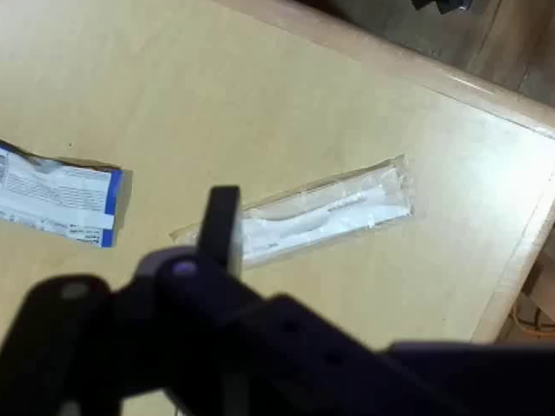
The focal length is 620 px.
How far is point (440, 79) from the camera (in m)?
0.508
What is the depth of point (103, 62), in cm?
51.8
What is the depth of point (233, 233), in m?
0.133
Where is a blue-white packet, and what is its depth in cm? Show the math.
Pixel: (51, 194)
Edge pixels: (29, 226), (45, 158)
Span in the image = √((45 − 29)² + (226 − 158)²) = 70 px
Physical span ≈ 6.1 cm
Distance = focal length × physical span ÷ span in the image = 620 × 6.1 ÷ 70 = 54.0 cm
